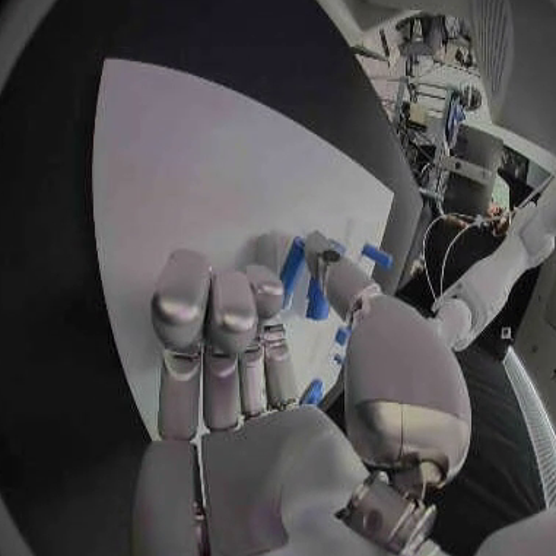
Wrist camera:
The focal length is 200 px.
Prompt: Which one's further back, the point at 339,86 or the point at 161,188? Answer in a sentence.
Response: The point at 339,86 is the more distant one.

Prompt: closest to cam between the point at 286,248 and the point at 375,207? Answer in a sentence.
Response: The point at 286,248 is nearer.

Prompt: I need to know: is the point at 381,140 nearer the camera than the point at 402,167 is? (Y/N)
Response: Y.

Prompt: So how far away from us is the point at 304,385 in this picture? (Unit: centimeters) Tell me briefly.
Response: Close to 29.8 cm.

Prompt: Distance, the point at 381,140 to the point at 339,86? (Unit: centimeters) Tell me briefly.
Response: Just about 12.0 cm.

